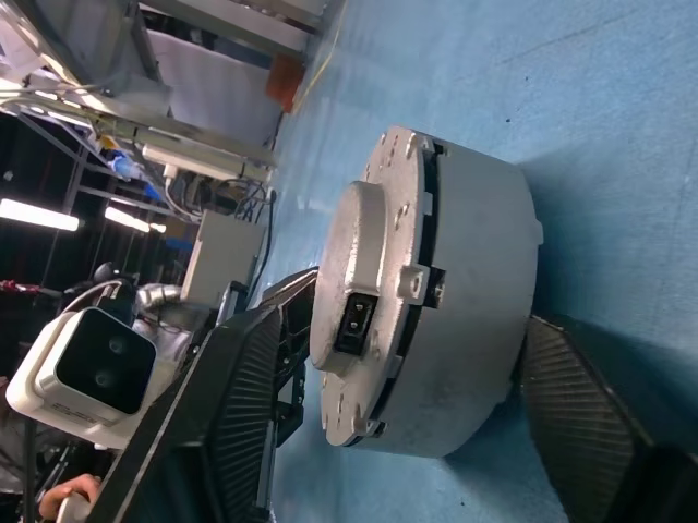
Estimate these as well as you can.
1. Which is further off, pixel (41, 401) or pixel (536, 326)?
Pixel (41, 401)
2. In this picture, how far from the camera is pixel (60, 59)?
25.5 in
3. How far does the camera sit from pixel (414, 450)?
4.1 in
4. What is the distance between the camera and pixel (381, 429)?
3.9 in
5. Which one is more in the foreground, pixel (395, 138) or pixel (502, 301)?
Pixel (502, 301)
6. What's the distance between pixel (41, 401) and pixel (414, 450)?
5.5 in
